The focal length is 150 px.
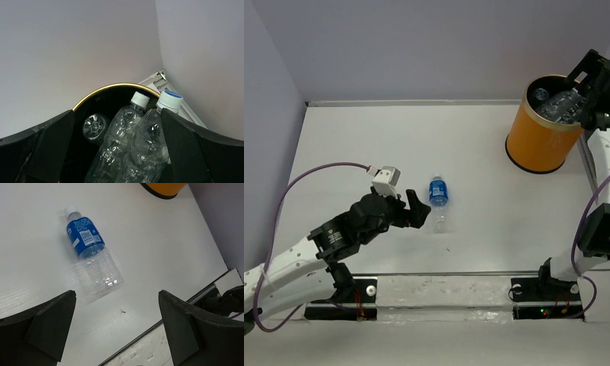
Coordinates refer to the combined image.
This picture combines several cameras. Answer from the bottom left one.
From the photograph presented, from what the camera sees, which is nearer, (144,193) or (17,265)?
(17,265)

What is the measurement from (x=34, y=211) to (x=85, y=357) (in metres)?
0.326

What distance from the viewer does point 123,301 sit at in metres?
0.368

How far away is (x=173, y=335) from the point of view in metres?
0.110

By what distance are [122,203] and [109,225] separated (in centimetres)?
9.5

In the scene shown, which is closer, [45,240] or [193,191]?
[45,240]

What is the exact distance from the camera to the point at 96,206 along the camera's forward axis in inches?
15.47

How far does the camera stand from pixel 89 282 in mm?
339

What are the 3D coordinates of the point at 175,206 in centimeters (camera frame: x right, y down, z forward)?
(19.6, -26.2, 55.2)

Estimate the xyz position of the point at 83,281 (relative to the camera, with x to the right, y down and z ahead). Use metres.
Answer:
(-0.089, 0.012, 0.333)

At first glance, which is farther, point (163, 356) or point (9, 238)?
point (163, 356)

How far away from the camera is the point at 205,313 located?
0.283 ft

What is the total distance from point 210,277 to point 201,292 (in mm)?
83

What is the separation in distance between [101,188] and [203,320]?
0.443 meters

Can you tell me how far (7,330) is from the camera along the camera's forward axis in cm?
6.3

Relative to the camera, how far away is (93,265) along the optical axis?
35.3cm

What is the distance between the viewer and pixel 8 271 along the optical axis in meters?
0.273

